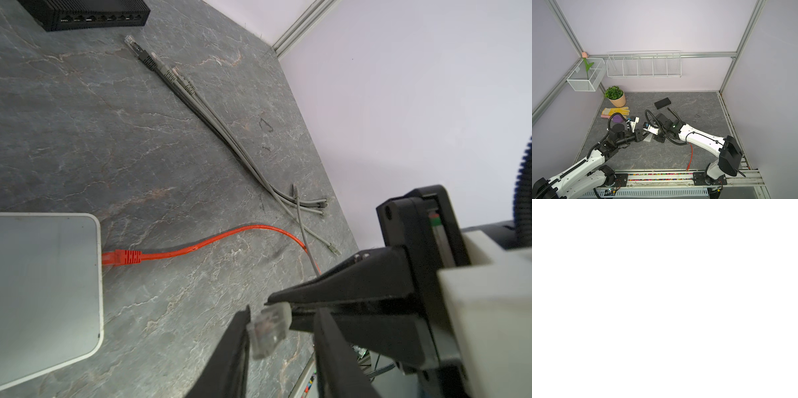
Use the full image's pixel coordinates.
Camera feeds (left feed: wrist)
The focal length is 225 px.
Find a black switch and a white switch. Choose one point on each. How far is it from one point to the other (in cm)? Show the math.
Black switch: at (82, 14), depth ≈ 25.1 cm
White switch: at (30, 299), depth ≈ 15.3 cm
Gap in the image plane ≈ 26.2 cm
Depth gap = 25.1 − 15.3 = 9.8 cm
Total distance = √(gap in the image plane² + depth gap²) = √(26.2² + 9.8²) = 28.0 cm
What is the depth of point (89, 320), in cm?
17.1
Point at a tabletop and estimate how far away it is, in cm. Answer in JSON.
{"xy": [59, 120], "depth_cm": 21.9}
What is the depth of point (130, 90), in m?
0.287
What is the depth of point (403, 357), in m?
0.102
